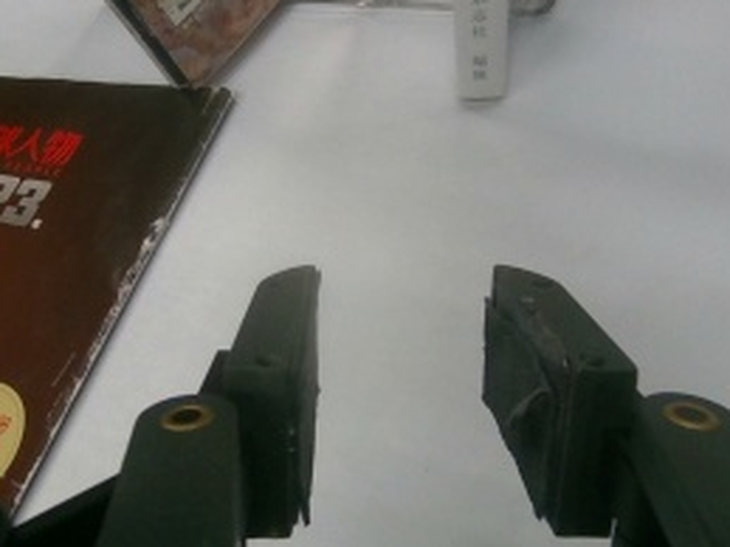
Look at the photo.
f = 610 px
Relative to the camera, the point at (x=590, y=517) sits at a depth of 8 cm.
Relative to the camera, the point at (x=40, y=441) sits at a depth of 20 cm.
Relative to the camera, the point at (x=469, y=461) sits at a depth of 16 cm.
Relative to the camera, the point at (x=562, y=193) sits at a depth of 20 cm.
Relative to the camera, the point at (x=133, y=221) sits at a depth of 24 cm.
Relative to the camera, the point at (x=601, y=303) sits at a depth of 18 cm.
